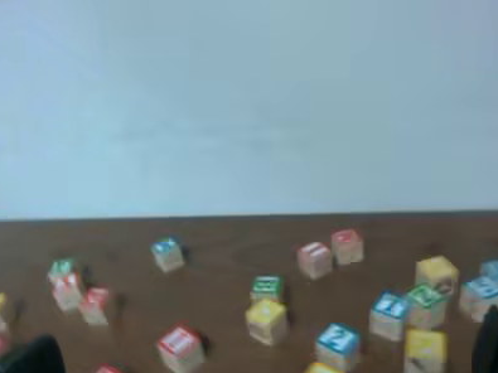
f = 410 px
Suppose the planner mirrors the frame horizontally. Which side, left or right, holds the yellow cube at pixel <436, 271>?
left
Pushed sideways the short way to the frame's border, which border does the yellow cube at pixel <436, 271> hit, right or left?
right
